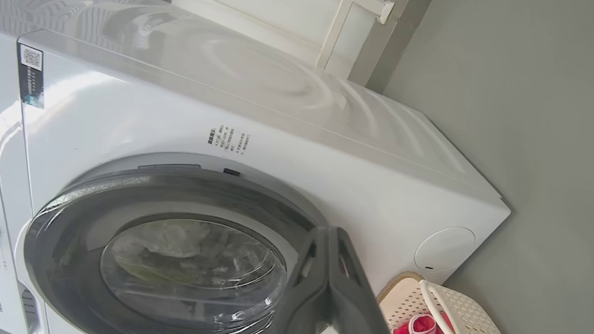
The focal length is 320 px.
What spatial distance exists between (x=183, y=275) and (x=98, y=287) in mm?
123

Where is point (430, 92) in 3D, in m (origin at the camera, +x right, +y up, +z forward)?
(0.332, 0.185, 0.770)

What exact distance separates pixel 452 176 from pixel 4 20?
0.59 metres

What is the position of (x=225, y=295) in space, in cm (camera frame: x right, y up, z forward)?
(-13.0, -23.4, 57.3)

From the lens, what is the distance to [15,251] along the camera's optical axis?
47.8 cm

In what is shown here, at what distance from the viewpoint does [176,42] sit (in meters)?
0.48

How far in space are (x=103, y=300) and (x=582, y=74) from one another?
797 millimetres

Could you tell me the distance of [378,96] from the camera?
0.71 meters

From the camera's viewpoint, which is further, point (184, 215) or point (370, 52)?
point (370, 52)

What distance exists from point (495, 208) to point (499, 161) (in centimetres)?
12.2

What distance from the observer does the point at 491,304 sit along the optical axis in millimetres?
451

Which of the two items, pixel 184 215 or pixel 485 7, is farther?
pixel 485 7

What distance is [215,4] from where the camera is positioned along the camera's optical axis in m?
1.00

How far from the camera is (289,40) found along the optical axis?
1.06 meters

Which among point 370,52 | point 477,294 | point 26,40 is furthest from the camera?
point 370,52

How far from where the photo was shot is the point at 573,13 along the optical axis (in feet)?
1.51

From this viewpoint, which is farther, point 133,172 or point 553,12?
point 553,12

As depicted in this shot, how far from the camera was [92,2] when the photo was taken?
1.602 ft

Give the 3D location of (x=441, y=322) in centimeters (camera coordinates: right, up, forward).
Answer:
(18.5, -19.9, 38.0)

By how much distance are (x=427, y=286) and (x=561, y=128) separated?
0.984 feet

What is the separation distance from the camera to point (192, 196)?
36.8cm

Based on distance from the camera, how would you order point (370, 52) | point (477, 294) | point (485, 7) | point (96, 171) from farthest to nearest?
point (370, 52)
point (485, 7)
point (477, 294)
point (96, 171)

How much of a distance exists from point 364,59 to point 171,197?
857 millimetres
